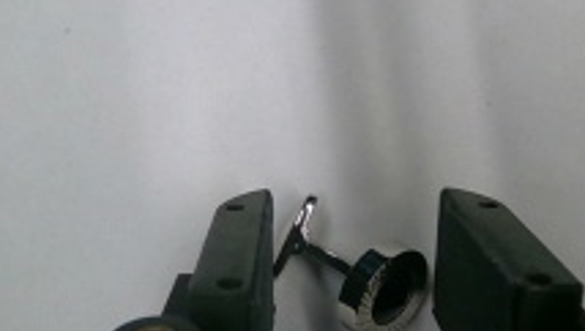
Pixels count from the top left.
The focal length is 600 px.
pixel of the small silver cufflink ... column 384, row 291
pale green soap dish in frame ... no
